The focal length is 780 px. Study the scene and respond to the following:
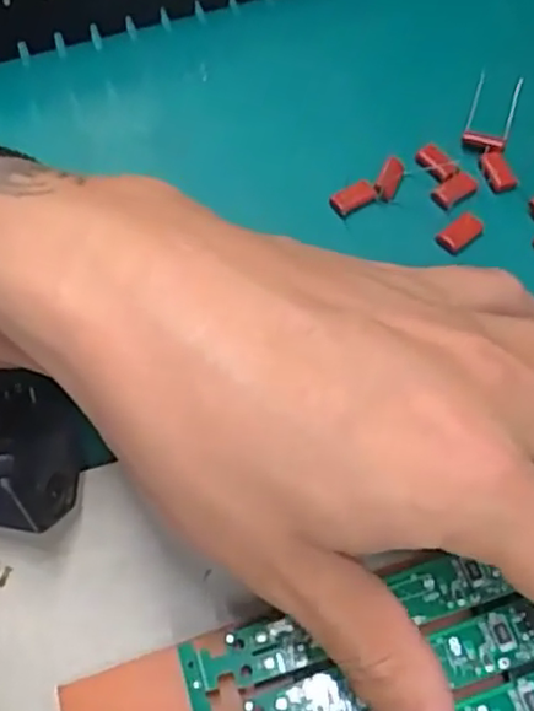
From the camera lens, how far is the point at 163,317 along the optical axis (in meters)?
0.155

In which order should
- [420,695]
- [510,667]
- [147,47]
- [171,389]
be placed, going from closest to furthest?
[171,389], [420,695], [510,667], [147,47]

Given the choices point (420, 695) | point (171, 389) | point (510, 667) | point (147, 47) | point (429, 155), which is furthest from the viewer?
point (147, 47)

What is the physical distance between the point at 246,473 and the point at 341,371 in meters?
0.028

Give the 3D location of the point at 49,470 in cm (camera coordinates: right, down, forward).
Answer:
(-5.9, 3.1, 21.3)

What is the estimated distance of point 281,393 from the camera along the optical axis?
0.501 ft

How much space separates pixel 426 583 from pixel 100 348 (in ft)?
0.374

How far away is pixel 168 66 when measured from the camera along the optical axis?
1.075 ft

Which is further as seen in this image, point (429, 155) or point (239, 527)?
point (429, 155)

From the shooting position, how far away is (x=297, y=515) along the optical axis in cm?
15.9

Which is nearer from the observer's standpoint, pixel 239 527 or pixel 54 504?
pixel 239 527

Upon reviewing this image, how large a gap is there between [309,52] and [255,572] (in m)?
0.233

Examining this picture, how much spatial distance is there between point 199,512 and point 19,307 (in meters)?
0.056

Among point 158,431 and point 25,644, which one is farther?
point 25,644

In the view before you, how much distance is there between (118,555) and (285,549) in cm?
8.2

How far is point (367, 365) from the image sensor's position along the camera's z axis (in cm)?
15.9

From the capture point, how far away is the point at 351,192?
28.8 cm

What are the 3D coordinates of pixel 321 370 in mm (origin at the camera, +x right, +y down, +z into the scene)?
(11, 3, 155)

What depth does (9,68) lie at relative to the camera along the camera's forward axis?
327 mm

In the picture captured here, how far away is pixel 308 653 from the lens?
0.206 m

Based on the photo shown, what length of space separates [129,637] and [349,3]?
0.905ft

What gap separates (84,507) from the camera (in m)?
0.235

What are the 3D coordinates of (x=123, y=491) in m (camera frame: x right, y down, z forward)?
(-0.043, 0.041, 0.238)
